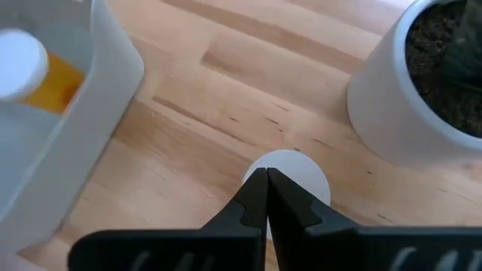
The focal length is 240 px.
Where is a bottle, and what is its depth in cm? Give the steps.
Position in the image: (41, 80)
Endpoints: (30, 105), (43, 47)
Apparent span = sqrt((43 - 30)^2 + (105 - 47)^2) = 59 px
Physical span: about 3.9 cm
Depth = focal length * physical span / apparent span = 240 * 3.9 / 59 = 15.9 cm
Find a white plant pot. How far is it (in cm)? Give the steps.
Position in the image: (402, 131)
Endpoints: (391, 29), (425, 165)
Apparent span = sqrt((425 - 391)^2 + (165 - 29)^2) = 140 px
Physical span: about 9.1 cm
Depth = focal length * physical span / apparent span = 240 * 9.1 / 140 = 15.6 cm
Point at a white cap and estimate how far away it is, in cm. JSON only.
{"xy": [24, 57], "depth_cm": 14.9}
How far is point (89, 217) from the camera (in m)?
0.192
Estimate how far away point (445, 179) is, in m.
0.180
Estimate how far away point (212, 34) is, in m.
0.219
